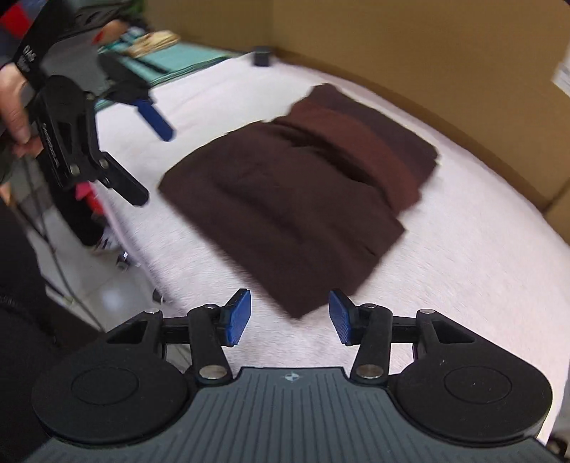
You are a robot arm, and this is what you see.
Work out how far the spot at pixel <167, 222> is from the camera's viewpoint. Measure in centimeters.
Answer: It's about 25.0 cm away.
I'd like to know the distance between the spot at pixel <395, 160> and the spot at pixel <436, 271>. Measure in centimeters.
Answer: I get 12.7 cm.
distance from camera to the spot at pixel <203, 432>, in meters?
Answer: 0.039 m, roughly.
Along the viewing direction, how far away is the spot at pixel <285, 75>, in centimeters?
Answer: Maybe 49.0 cm.
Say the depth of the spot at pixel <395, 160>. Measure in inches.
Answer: It's roughly 10.6 in from the lens.
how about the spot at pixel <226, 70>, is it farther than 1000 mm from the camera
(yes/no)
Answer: no
